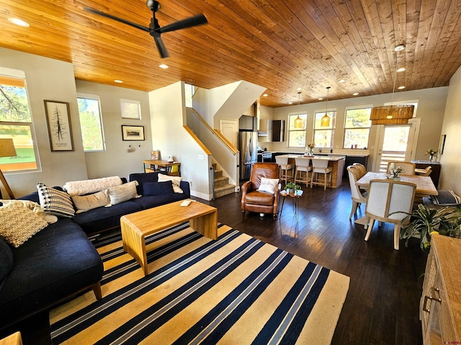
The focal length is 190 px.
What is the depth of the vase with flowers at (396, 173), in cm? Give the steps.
Opposite edges: (389, 171), (403, 171)
Physical span ≈ 24.1 cm
Span in pixels = 403 − 389 = 14 px
Distance from the camera = focal length × physical span ÷ span in pixels = 190 × 24.1 ÷ 14 = 327.1 cm
